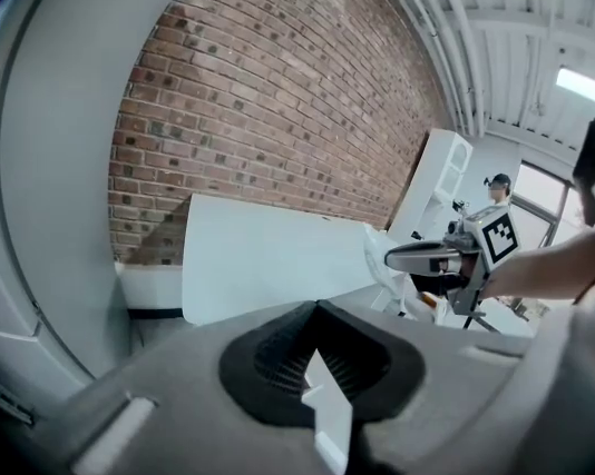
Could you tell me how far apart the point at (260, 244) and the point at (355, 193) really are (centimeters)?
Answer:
My estimate is 95.7 centimeters.
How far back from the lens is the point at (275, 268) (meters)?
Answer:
Looks like 0.433 meters.
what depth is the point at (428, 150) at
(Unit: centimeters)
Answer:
Looks like 135.0 centimeters.
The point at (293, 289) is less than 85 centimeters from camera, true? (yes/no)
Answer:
Yes.
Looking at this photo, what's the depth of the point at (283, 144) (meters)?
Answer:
About 0.743 meters from the camera.
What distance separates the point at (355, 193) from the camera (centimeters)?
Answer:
It's 120.1 centimeters away.
